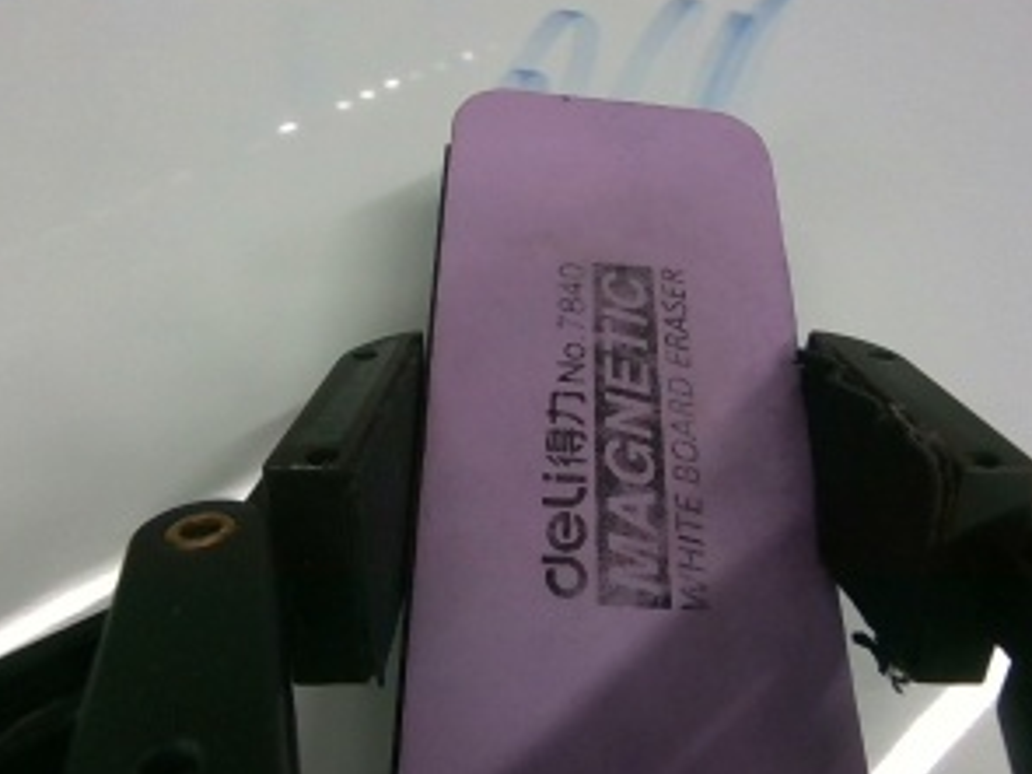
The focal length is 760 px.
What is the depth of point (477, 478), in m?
0.08
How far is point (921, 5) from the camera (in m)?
0.19
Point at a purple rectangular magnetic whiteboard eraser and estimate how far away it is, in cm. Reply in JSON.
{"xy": [627, 660], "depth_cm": 7.6}
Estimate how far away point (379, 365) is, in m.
0.09
